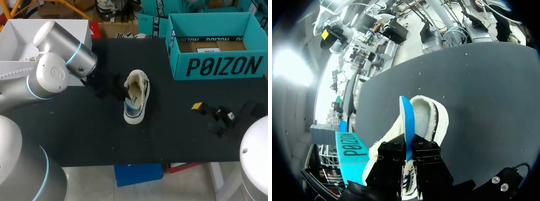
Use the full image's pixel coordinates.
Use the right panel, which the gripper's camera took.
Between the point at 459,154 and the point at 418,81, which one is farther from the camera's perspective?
the point at 418,81

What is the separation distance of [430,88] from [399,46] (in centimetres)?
214.3

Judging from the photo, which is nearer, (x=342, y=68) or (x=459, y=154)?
(x=459, y=154)

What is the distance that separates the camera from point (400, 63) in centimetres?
29.4

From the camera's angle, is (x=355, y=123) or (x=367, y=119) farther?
(x=355, y=123)

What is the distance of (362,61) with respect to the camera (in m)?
3.04

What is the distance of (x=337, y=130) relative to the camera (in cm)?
122.1

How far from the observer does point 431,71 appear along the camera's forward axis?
194mm

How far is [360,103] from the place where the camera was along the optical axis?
527 mm

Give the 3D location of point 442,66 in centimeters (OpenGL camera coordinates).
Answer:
(7.5, 8.2, -17.6)

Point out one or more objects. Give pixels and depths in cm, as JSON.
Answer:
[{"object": "blue insole", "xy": [406, 121], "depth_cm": 9.7}, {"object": "shoe", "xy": [433, 118], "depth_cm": 11.8}]

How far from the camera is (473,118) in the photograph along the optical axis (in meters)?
0.12

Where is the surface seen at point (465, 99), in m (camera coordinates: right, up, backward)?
(0.098, 0.006, -0.133)

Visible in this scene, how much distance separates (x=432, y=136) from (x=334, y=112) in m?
5.24

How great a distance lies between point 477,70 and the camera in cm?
12.0

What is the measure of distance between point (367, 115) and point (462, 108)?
405 mm

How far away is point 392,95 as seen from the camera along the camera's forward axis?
28.2 centimetres

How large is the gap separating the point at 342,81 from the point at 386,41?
3.68 m
